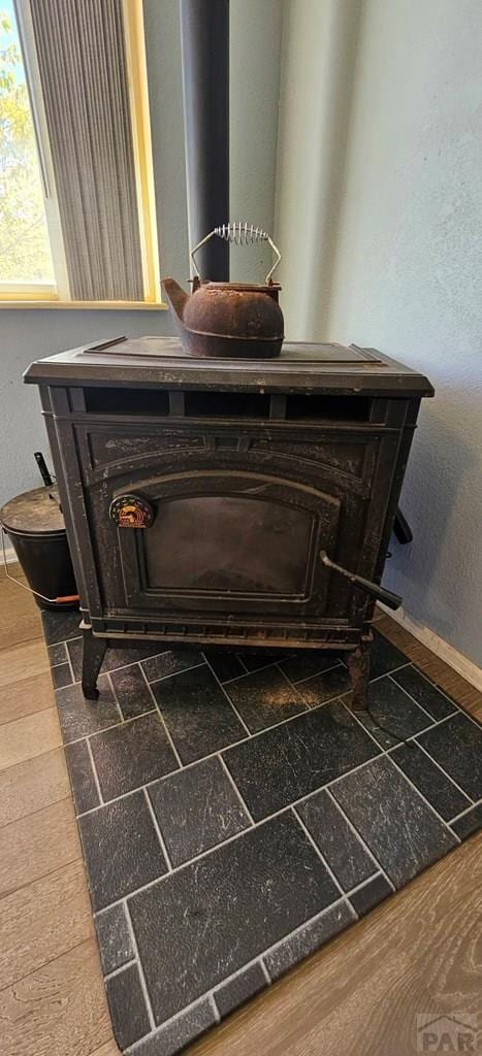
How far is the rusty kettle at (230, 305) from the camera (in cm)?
97.8
